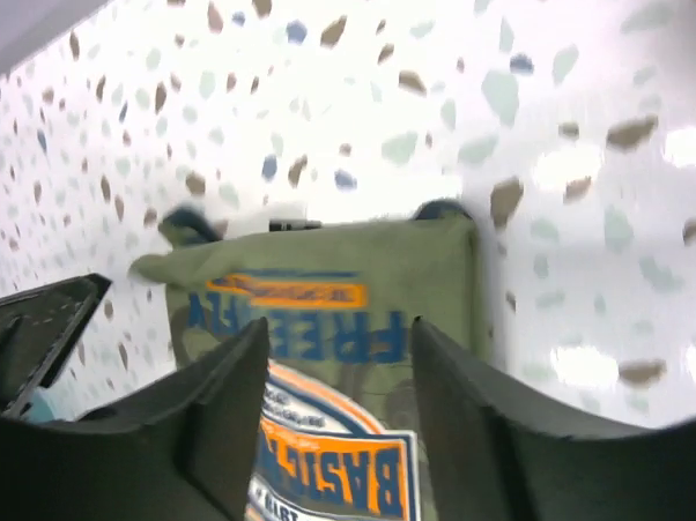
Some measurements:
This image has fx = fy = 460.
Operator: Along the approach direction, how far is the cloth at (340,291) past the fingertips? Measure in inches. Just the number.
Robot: 2.4
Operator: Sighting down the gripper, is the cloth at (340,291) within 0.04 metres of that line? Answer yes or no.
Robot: no
